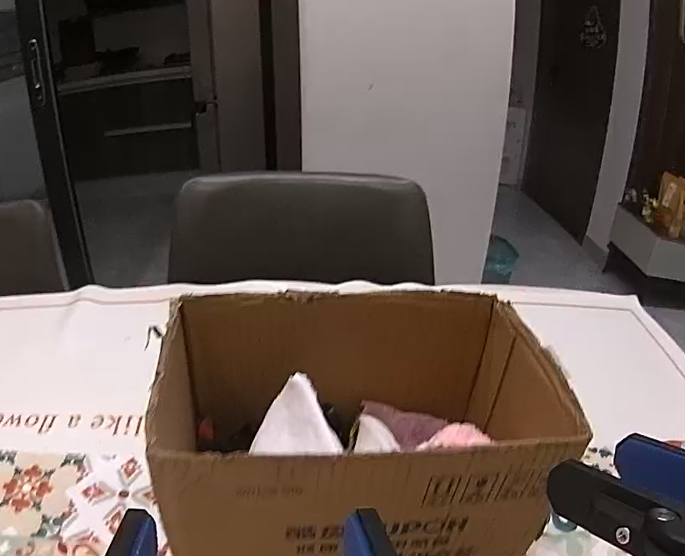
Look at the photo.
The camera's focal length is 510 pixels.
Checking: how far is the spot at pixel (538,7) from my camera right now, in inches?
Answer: Roughly 120.5 in from the viewpoint.
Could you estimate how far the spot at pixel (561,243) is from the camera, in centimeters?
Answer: It's 285.9 cm away.
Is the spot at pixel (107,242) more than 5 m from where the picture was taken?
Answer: No.
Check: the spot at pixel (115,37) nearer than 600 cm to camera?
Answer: Yes.
